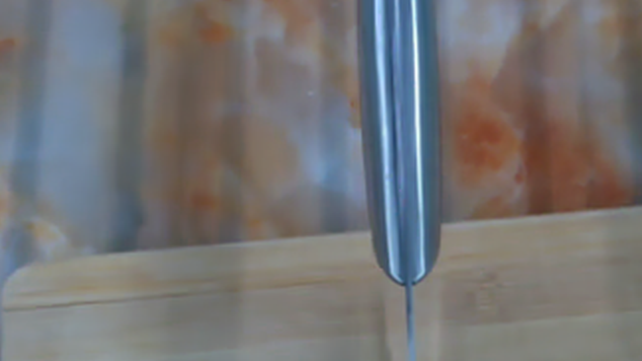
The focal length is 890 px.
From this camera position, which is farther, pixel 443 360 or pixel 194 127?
pixel 194 127

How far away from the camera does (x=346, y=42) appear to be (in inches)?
14.46

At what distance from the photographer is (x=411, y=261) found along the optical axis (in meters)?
0.17

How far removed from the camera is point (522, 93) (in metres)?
0.35

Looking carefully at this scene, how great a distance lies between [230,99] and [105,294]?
0.300 ft

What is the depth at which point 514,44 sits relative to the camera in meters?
0.36

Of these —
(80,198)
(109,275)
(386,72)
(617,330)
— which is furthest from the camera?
(80,198)

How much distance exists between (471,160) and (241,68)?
100mm

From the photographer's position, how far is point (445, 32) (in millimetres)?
363

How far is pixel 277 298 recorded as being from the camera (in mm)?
320

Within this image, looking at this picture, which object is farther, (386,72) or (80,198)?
(80,198)

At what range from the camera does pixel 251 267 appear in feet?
1.07

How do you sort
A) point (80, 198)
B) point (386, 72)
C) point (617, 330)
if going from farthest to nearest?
point (80, 198) > point (617, 330) > point (386, 72)

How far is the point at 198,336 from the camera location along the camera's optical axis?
320 millimetres

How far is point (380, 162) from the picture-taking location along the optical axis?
172 millimetres

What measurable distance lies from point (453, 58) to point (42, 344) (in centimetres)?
18.8

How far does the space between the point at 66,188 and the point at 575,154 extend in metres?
0.20

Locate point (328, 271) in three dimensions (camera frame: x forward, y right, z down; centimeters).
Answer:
(32.1, 0.3, 3.3)

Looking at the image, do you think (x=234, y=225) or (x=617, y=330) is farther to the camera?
(x=234, y=225)

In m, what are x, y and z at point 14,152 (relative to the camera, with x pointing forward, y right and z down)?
(0.369, -0.119, -0.010)

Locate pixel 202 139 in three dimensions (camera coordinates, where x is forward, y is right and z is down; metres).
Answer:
(0.362, -0.046, -0.016)

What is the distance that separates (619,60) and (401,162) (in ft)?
0.70

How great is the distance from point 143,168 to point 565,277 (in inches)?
6.64
